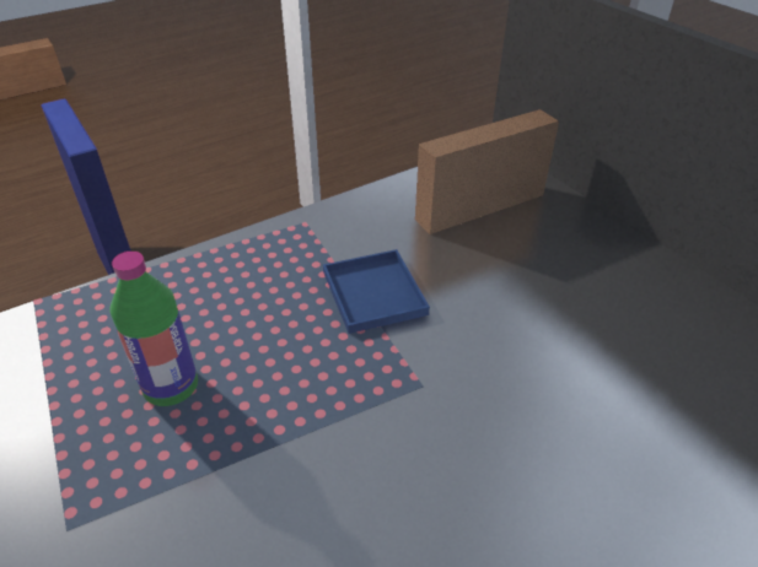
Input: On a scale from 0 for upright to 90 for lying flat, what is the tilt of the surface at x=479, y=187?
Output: approx. 0 deg
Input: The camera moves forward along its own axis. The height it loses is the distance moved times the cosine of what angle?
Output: approx. 48 deg
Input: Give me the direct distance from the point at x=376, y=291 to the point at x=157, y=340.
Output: approx. 319 mm
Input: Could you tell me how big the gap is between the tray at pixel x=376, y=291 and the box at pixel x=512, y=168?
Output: approx. 78 mm
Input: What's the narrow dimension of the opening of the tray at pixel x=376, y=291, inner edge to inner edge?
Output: approx. 106 mm
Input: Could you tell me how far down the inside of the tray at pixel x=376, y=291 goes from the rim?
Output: approx. 12 mm
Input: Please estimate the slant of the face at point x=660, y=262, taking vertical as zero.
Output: approx. 90 deg
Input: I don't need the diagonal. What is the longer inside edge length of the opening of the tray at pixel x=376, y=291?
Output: approx. 122 mm
